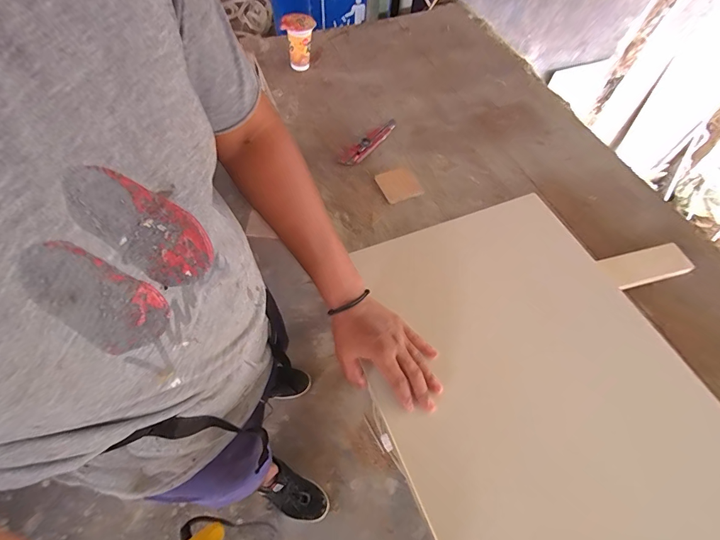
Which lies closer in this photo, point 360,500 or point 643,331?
point 643,331

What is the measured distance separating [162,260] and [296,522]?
3.523 ft

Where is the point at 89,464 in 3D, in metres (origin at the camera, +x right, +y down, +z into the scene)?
(-0.250, 0.180, 0.346)

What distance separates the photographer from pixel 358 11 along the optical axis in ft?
4.51

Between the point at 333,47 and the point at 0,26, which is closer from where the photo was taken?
the point at 0,26

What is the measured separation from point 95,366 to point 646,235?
80.0cm

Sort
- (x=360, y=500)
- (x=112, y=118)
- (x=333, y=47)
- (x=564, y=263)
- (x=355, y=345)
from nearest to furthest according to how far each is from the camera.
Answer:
(x=112, y=118) < (x=355, y=345) < (x=564, y=263) < (x=333, y=47) < (x=360, y=500)

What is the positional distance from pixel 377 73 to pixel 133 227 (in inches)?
32.23

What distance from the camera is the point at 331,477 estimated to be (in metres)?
1.14

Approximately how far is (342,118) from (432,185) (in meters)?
0.25

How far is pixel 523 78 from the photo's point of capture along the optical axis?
899 mm

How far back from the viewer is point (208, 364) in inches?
12.74

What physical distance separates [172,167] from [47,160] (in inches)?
2.63

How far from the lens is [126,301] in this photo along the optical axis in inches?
9.82

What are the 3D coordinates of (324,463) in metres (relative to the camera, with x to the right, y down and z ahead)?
(-0.110, 0.598, 1.159)

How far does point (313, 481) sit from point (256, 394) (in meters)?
0.78

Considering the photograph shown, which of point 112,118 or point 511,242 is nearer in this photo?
point 112,118

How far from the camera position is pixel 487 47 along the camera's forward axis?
2.997 feet

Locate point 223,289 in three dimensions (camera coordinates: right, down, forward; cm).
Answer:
(-12.2, 1.8, 33.6)

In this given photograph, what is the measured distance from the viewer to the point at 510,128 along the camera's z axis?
78.0 cm

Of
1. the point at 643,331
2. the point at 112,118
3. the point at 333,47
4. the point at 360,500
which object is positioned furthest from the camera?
the point at 360,500

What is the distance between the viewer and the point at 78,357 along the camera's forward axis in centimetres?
21.6

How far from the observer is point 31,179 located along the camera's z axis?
0.17 m
